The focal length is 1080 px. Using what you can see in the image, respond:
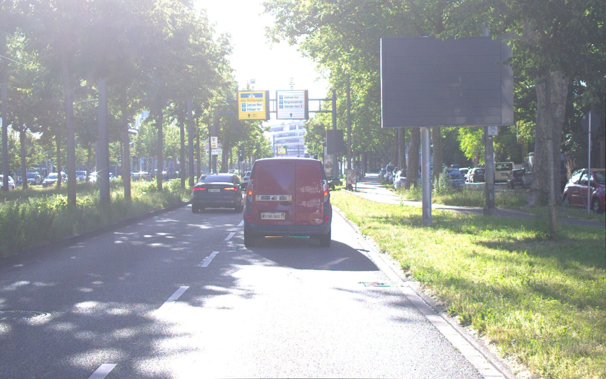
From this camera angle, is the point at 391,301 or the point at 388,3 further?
the point at 388,3

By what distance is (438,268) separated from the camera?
1556 centimetres

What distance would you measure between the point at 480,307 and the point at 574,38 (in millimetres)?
9829

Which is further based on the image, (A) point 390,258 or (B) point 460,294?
(A) point 390,258

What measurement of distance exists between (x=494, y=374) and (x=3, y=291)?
7526 millimetres

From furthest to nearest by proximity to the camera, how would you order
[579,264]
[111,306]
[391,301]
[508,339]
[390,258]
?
[390,258]
[579,264]
[391,301]
[111,306]
[508,339]

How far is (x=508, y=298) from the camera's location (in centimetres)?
1201

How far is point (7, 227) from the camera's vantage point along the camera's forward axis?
18.2 meters

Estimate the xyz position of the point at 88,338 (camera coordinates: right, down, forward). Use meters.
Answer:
(-1.96, 1.39, 9.95)

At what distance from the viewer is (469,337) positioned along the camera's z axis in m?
10.2

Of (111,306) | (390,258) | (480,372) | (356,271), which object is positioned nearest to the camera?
(480,372)

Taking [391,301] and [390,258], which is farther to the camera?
[390,258]

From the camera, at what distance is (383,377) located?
8.13 metres

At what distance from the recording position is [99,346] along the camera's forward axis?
31.1ft

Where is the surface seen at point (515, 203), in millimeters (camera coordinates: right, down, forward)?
(6847, 578, 34573)

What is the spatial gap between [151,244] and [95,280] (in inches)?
264

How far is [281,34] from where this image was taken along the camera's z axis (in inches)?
1739

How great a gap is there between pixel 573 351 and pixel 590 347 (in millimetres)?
407

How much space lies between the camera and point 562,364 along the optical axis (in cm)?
804

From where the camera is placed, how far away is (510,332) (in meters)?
9.65

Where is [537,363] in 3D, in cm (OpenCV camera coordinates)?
(177, 132, 808)

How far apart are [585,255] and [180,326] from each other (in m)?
8.25

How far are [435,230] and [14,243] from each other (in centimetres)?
1022
